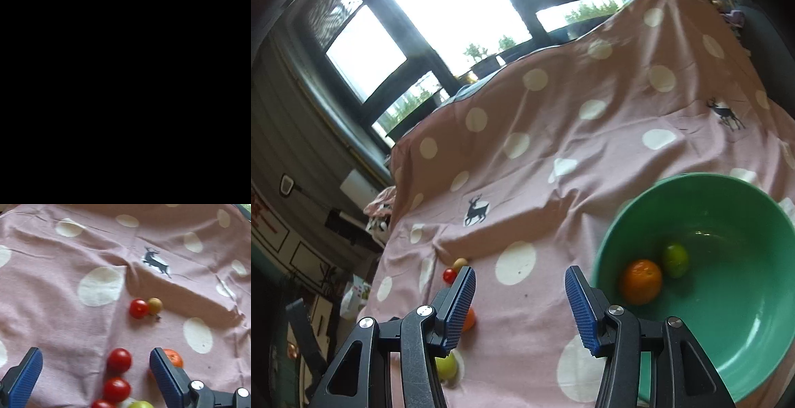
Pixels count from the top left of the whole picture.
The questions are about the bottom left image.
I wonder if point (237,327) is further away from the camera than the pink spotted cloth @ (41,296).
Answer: yes
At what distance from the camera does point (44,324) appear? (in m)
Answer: 0.191
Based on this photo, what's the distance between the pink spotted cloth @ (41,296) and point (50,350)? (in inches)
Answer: 3.2
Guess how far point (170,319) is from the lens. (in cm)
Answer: 27.4
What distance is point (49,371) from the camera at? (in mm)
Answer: 152
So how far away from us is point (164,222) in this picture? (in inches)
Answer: 18.1
